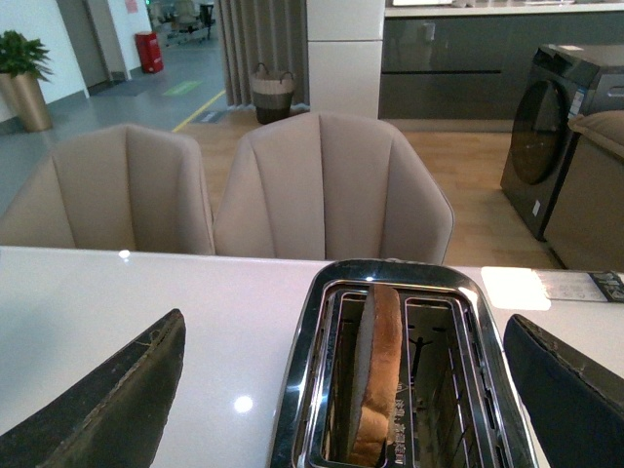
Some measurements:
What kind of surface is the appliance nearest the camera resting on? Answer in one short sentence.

It is resting on a smooth white tabletop.

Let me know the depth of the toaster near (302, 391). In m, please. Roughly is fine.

0.25 meters.

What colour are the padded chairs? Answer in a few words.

Beige or light grey

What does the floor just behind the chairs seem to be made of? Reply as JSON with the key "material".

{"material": "wood or wood-look planks"}

